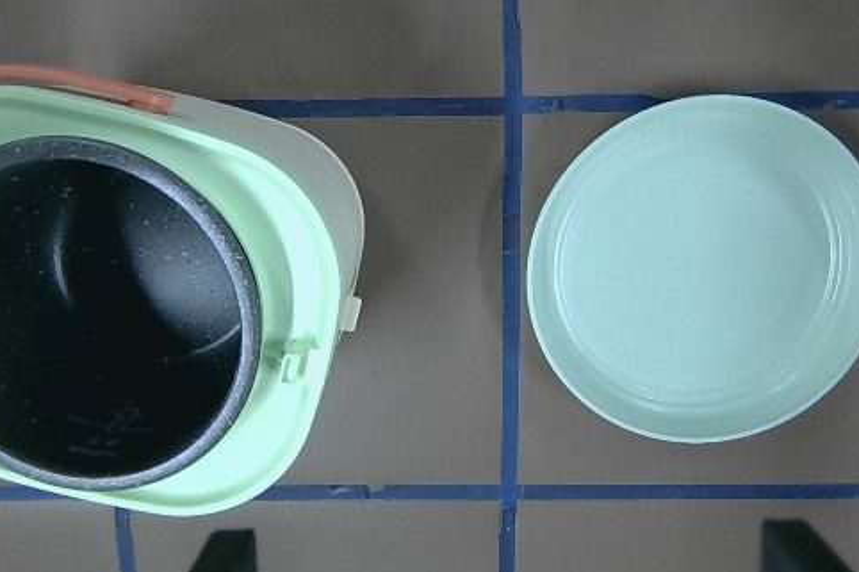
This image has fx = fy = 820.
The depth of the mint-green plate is 0.48 m.
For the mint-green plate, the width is 0.20 m.
